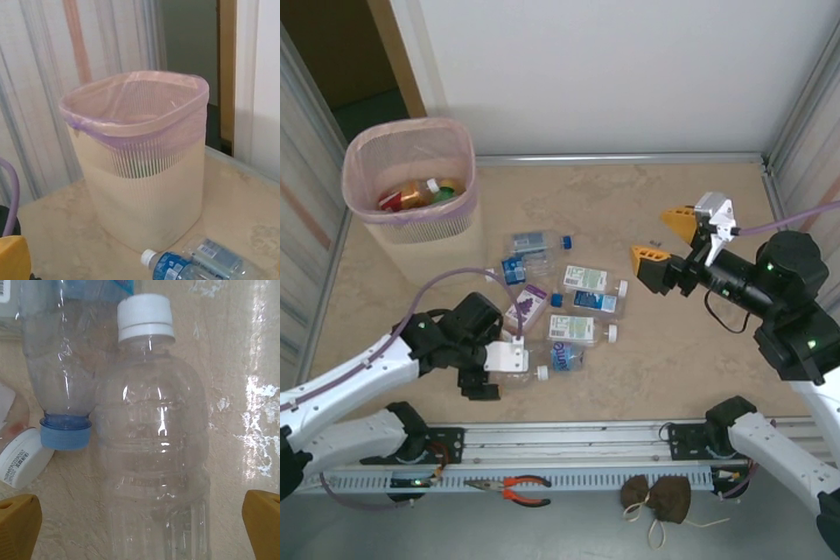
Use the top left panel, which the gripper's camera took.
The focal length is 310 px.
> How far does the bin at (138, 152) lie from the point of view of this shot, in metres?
0.484
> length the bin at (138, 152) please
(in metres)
0.376
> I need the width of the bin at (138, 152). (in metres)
0.250
